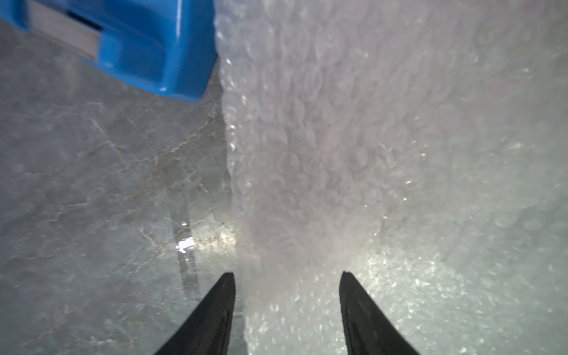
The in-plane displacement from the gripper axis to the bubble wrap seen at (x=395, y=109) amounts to 5.2 cm right and 7.0 cm up.
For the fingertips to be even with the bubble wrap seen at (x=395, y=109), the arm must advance 3.7 cm.
